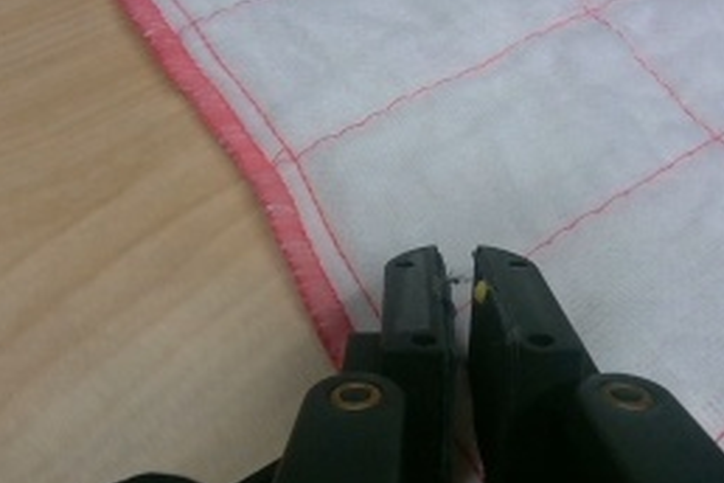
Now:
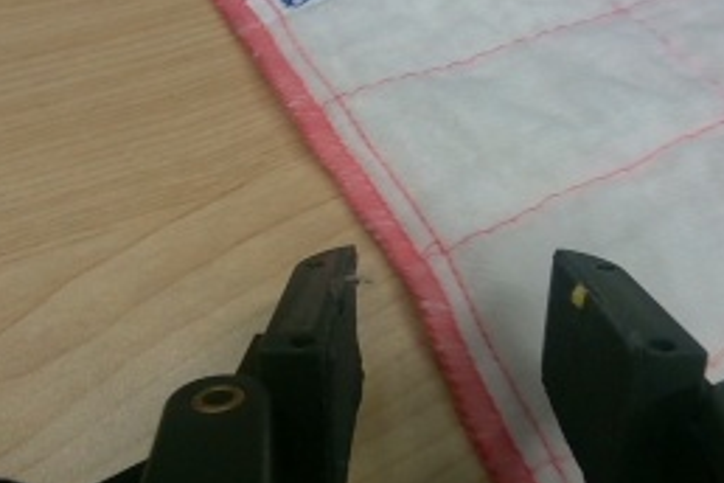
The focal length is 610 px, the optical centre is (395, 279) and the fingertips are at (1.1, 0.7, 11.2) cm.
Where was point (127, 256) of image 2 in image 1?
[5, 282]
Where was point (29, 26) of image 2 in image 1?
out of view
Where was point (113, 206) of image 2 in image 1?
out of view
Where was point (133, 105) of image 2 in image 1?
out of view
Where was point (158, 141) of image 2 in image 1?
[28, 154]
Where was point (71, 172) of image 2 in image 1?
out of view
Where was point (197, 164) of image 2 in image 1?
[72, 172]
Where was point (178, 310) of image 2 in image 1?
[64, 331]
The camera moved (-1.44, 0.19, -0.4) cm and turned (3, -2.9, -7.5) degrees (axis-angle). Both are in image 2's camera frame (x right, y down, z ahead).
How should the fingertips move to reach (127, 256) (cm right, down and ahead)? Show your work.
In image 1: (5, 282)
Lens distortion: small
Without the rotation = (5, 282) rotated by (-3, 2.9, 7.5) degrees = (48, 266)
Parallax in x = 48 - 127 = -79 px
Pixels from centre = 48 - 395 = -347 px
Depth = (focal length * move right - pixels from centre * move ahead) / parallax = (610 * (-1.44) - (-347) * (-0.4)) / (-79) = (-878.4 - 138.8) / (-79) = -1017.2 / (-79) = 12.9 cm
Right of the camera = (x - centre x) * depth / focal length = (127 - 395) * 12.9 / 610 = -5.7 cm
Down from the camera = (y - centre y) * depth / focal length = (256 - 279) * 12.9 / 610 = -0.5 cm
From the fingertips = (right, down, depth) - fingertips = (-5.7, -0.5, 12.9) - (1.1, 0.7, 11.2) = (-6.8, -1.2, 1.7) cm
Would closing now pinch that exact spot? no
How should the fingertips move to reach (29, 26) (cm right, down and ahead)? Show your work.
In image 1: out of view, so can't triangulate
Estimated depth: about 16.1 cm
Right of the camera: about -9.8 cm
Down from the camera: about -6.8 cm
From the fingertips = (right, down, depth) - fingertips = (-9.8, -6.8, 16.1) - (1.1, 0.7, 11.2) = (-10.9, -7.5, 4.9) cm
Would closing now pinch that exact spot? no
